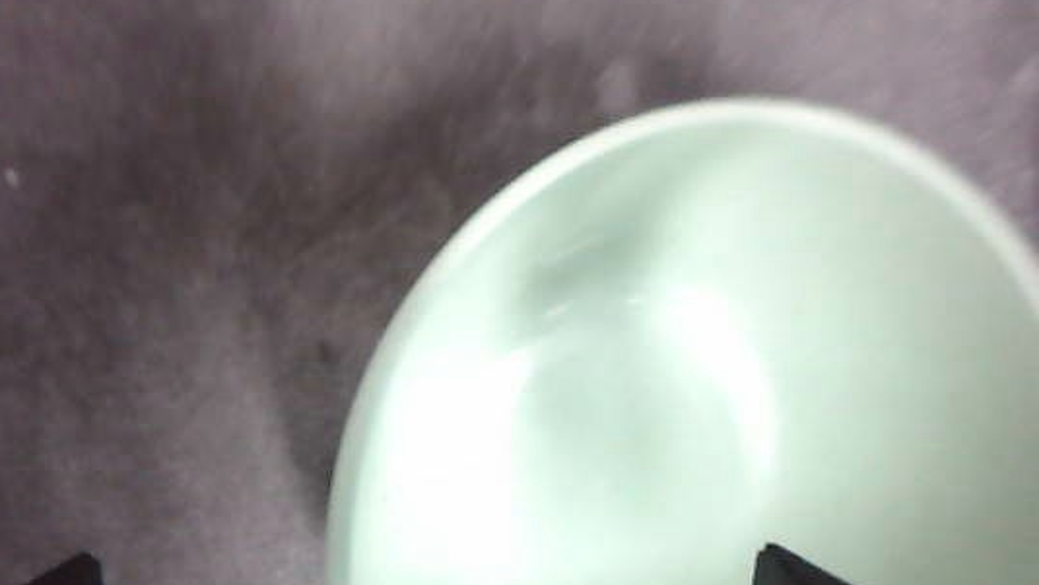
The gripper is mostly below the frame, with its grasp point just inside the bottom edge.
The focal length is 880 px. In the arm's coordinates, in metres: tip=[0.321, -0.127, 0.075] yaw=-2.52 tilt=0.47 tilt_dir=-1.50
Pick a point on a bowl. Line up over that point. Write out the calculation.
Bowl: at (711, 481)
Spot straight below the gripper: (399, 545)
Gap right in the image ≈ 0.073 m
Gap up in the image ≈ 0.007 m
Image right, in the arm's axes = (cos(yaw), sin(yaw)) = (cos(-2.52), sin(-2.52)) = (-0.813, -0.582)
Image up, in the arm's axes = (-sin(yaw), cos(yaw)) = (0.582, -0.813)
Move = gap right · image right + gap up · image up = 0.073 · (-0.813, -0.582) + 0.007 · (0.582, -0.813) = (-0.055, -0.048) m
Goal = tip + move = (0.321, -0.127) + (-0.055, -0.048) = (0.266, -0.175) m
Distance to move = √((-0.055)² + (-0.048)²) = 0.073 m
Lined up before moving (within 0.02 m)? 0.073 ≥ 0.02, so no
